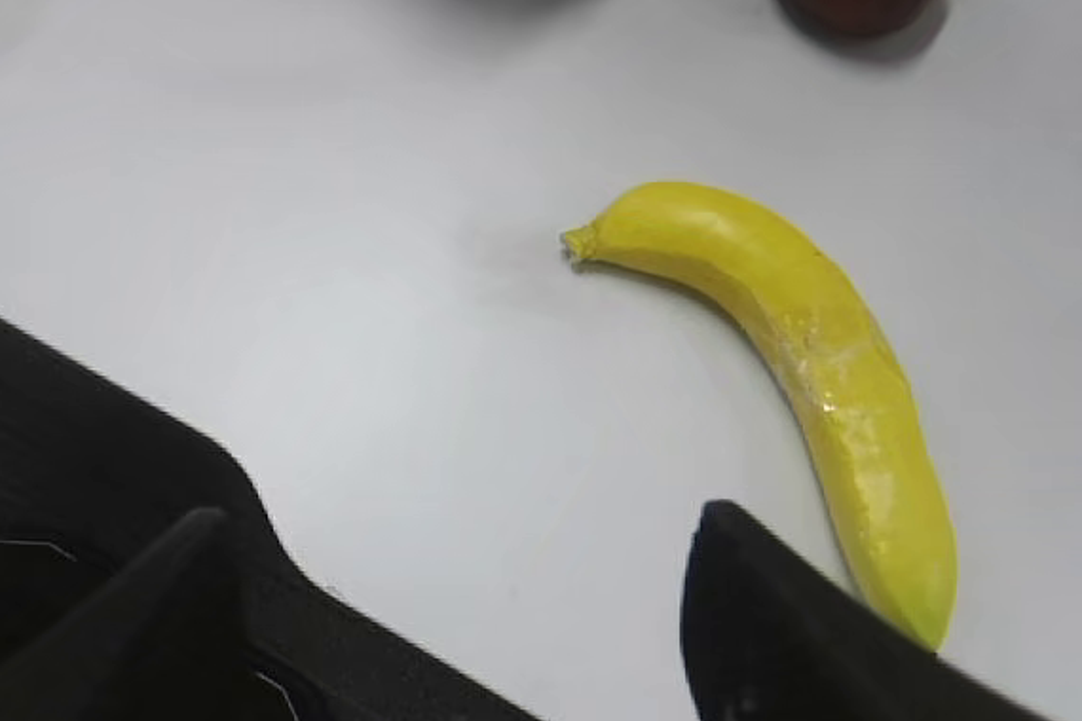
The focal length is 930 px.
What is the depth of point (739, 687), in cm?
10.4
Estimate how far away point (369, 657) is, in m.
1.12
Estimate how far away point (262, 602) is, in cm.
113.6
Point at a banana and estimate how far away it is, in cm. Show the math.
Position in the image: (798, 350)
Edges: (637, 187), (957, 553)
Size in the image = sqrt((957 - 637)^2 + (553 - 187)^2) = 486 px
Real size: about 15.3 cm
Distance = focal length * real size / size in the image = 930 * 15.3 / 486 = 29.3 cm
